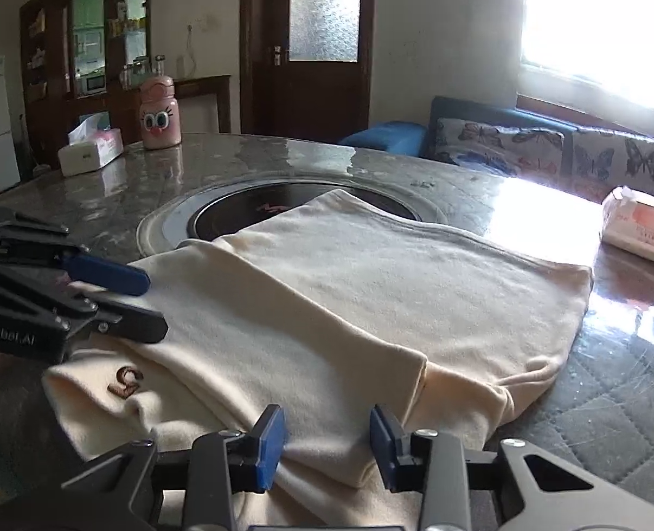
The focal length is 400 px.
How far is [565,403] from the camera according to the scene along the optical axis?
0.597 ft

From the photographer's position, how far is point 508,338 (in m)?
0.225

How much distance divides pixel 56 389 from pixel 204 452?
0.387 feet

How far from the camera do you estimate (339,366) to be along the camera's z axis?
187mm

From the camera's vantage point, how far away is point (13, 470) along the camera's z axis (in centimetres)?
13.1

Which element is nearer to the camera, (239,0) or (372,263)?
(372,263)

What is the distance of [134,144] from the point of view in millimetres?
792

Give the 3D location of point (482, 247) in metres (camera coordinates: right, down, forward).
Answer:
(0.136, -0.018, 0.334)

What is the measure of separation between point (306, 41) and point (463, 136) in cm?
132.6

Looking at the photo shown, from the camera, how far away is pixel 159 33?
234.8 cm

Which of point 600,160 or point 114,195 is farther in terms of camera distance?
point 600,160

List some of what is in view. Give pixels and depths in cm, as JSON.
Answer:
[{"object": "brown emblem", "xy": [127, 379], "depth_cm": 17.4}, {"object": "tissue box", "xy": [90, 150], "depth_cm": 59.5}]

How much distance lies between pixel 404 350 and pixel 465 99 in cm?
199.4

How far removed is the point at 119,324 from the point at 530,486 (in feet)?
0.614

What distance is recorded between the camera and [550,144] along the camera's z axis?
5.085 ft

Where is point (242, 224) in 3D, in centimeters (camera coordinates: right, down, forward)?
(-8.3, -4.1, 39.2)

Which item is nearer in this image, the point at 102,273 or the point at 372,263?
the point at 102,273

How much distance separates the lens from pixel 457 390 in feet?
0.542
